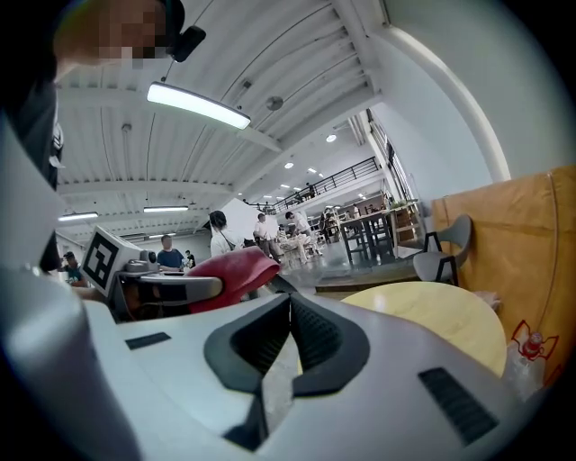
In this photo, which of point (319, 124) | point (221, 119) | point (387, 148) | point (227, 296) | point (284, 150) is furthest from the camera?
point (387, 148)

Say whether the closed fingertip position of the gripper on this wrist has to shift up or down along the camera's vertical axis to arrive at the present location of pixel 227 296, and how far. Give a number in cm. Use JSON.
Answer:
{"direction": "down", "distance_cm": 3.9}

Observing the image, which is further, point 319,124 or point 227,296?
point 319,124

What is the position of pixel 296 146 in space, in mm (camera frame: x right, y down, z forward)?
(125, -1465, 2294)

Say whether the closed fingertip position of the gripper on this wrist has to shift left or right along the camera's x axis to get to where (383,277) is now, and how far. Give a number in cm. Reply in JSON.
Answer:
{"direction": "right", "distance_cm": 126.0}

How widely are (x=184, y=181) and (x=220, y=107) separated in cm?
223.3

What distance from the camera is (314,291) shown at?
194.6cm

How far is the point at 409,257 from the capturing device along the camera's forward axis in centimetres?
154.4

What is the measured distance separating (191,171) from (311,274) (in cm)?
332.6

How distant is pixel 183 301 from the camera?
0.122m

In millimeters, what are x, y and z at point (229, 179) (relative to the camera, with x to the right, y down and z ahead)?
(-1591, -1197, 3264)

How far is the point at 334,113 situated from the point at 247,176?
227.0 cm

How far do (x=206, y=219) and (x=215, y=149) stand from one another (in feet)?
10.265

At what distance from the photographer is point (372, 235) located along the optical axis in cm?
223.9

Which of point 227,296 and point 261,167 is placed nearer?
point 227,296

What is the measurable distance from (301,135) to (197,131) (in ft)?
5.596

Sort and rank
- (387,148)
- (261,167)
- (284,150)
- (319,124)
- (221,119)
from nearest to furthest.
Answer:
(221,119) → (319,124) → (284,150) → (261,167) → (387,148)

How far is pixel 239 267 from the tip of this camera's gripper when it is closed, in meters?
0.101

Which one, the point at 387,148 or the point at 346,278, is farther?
the point at 387,148

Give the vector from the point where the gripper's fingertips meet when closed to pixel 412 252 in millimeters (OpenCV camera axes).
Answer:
(1919, 372, 1546)

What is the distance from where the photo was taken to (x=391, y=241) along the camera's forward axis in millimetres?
1928

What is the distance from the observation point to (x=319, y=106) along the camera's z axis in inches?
69.20

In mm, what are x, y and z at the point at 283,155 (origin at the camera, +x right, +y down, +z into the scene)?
(-116, -1385, 2494)

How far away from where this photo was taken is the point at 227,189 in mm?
3515

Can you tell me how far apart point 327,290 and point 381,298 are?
5.310 feet

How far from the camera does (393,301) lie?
0.401 meters

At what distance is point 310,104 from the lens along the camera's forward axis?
169.4 centimetres
